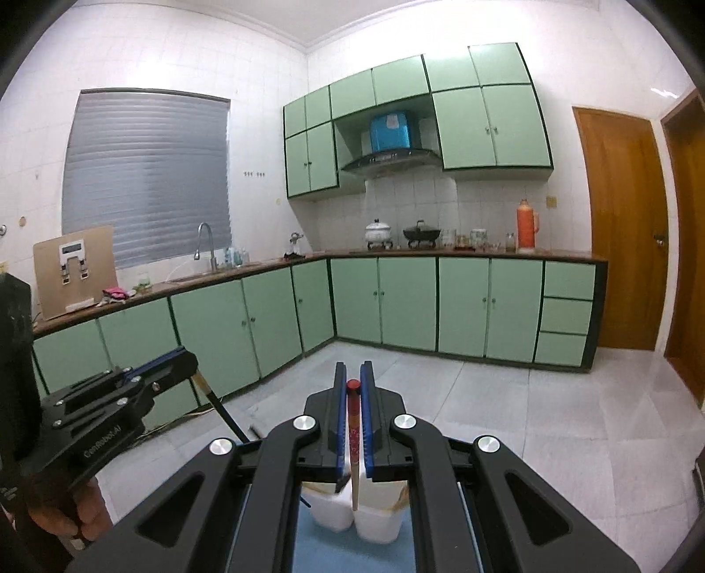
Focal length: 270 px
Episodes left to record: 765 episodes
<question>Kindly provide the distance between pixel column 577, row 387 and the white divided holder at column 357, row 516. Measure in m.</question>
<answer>1.73</answer>
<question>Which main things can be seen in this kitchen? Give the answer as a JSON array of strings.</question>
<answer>["green cabinets", "countertop", "window blind", "faucet", "range hood", "white pot", "black pan", "glass jars", "orange flask", "wooden doors", "white containers", "robot grippers"]</answer>
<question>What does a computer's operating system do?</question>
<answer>It manages the computer's hardware and lets other programs run on it.</answer>
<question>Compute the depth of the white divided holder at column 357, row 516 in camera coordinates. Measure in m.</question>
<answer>0.28</answer>
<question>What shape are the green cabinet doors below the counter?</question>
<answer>Flat rectangles</answer>
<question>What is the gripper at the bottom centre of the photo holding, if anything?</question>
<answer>It is holding a thin upright stick with a red end between its two jaws.</answer>
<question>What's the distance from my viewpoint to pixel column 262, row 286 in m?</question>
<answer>1.74</answer>
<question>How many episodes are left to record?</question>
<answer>There are 765 episodes left to record.</answer>
